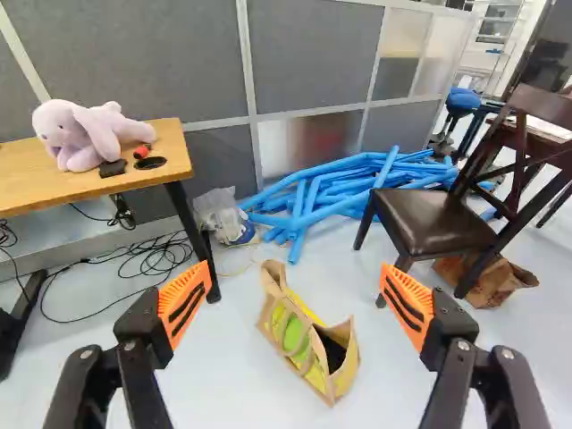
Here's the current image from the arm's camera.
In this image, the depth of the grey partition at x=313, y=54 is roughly 1.129 meters.
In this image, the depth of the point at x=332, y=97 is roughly 1.342 meters.
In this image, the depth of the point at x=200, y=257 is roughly 1.063 meters.
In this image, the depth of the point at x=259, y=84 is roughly 1.099 meters.
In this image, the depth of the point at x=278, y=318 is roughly 0.869 meters.
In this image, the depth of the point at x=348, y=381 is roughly 0.735 meters.
